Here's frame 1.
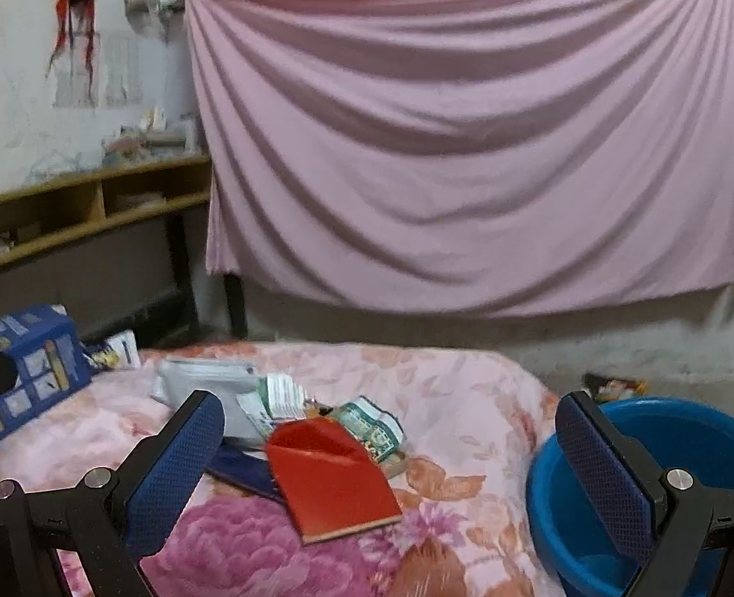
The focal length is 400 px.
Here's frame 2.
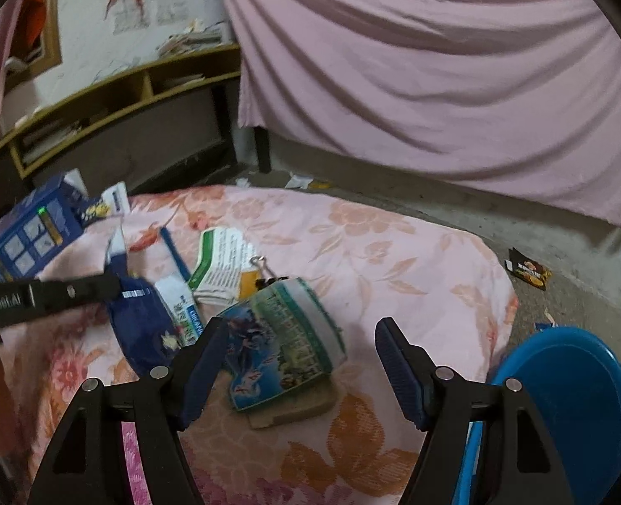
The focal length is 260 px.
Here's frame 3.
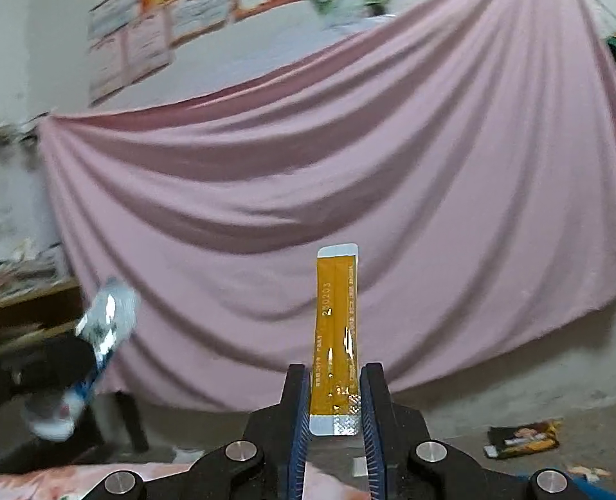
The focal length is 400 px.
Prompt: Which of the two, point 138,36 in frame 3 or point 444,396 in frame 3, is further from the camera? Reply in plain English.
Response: Between point 138,36 in frame 3 and point 444,396 in frame 3, the more distant from the lens is point 138,36 in frame 3.

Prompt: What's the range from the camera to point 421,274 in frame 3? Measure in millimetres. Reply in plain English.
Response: Measured from the camera, point 421,274 in frame 3 is 976mm away.

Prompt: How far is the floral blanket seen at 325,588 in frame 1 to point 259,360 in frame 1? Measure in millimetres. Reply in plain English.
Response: The distance of the floral blanket seen at 325,588 in frame 1 from point 259,360 in frame 1 is about 274mm.

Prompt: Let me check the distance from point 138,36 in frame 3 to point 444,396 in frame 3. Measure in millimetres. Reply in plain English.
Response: Point 138,36 in frame 3 and point 444,396 in frame 3 are 1600mm apart.

